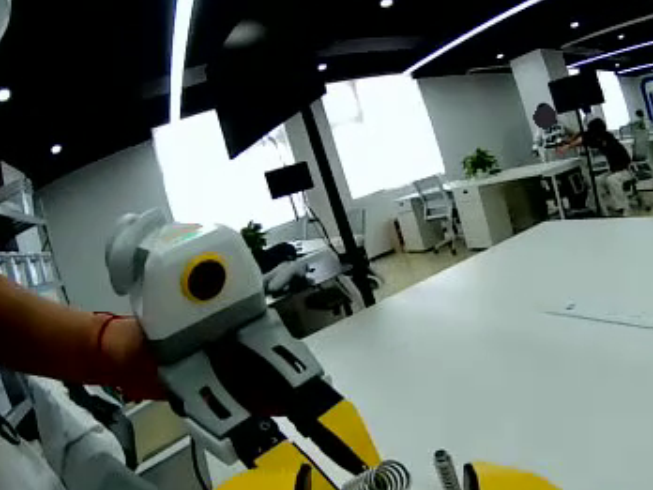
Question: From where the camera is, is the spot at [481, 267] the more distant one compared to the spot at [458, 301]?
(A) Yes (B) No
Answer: (A) Yes

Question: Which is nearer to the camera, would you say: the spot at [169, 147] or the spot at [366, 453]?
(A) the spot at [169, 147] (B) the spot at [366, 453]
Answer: (B) the spot at [366, 453]

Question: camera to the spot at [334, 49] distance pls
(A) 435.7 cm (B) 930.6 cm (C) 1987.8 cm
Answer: (A) 435.7 cm

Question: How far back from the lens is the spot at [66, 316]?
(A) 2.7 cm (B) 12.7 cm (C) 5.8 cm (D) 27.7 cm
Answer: (D) 27.7 cm

